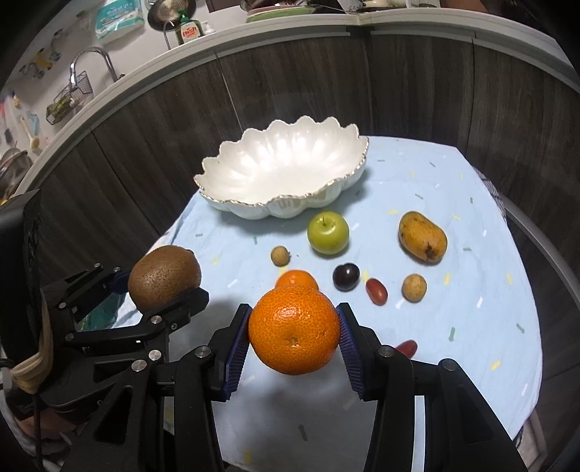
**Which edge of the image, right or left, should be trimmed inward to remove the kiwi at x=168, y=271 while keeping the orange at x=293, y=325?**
left

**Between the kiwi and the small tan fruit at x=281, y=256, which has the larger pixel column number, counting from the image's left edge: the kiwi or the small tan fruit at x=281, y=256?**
the small tan fruit

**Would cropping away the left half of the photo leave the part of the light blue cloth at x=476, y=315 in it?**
yes

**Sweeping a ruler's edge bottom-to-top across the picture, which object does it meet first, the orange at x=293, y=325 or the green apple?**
the orange

